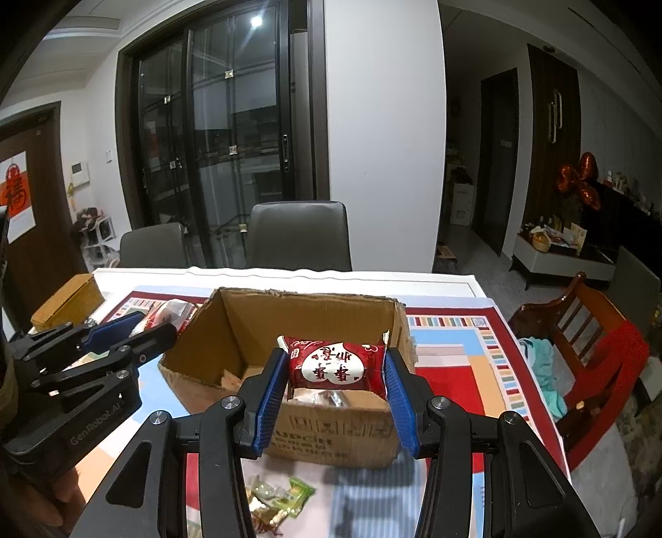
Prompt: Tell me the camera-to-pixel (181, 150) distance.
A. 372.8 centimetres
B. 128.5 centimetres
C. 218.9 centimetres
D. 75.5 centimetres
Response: B.

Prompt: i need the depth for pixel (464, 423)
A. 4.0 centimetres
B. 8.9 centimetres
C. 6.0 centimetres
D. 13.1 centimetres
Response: C.

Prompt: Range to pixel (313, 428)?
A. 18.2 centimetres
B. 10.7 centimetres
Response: A.

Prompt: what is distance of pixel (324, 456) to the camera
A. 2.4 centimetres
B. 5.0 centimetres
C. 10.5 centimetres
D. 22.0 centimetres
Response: D.

